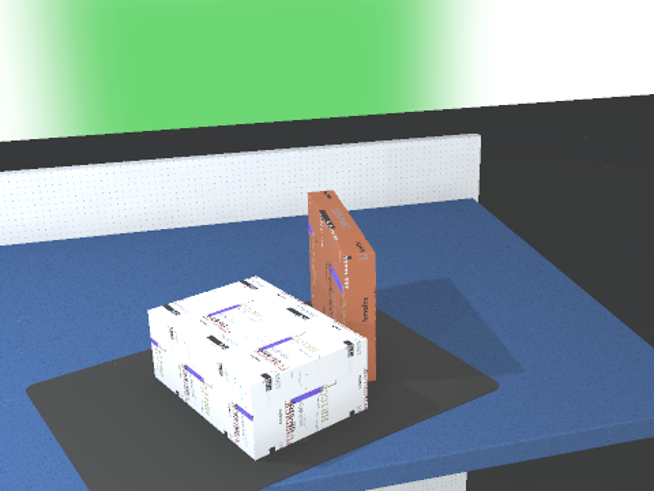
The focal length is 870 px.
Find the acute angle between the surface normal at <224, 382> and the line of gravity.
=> 90°
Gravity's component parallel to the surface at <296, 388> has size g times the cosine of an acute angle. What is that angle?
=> 0°
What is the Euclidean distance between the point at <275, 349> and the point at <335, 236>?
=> 17 centimeters
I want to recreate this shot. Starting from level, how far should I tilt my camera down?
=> 22°
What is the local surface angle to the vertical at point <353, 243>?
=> 90°
